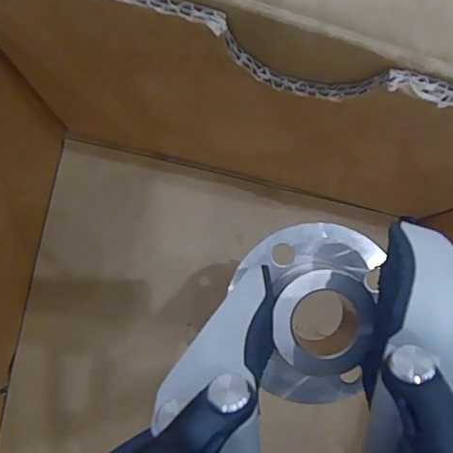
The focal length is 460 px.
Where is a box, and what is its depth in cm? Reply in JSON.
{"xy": [140, 30], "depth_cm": 13.5}
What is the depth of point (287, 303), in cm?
12.7
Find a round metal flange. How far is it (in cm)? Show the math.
Pixel: (310, 258)
Edges: (284, 398), (316, 223)
Apparent span = √((316 - 284)² + (398 - 223)²) = 178 px
Actual span ≈ 5.1 cm
Distance = focal length × actual span / apparent span = 460 × 5.1 / 178 = 13.2 cm
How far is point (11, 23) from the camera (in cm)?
14.3
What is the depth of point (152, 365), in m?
0.262
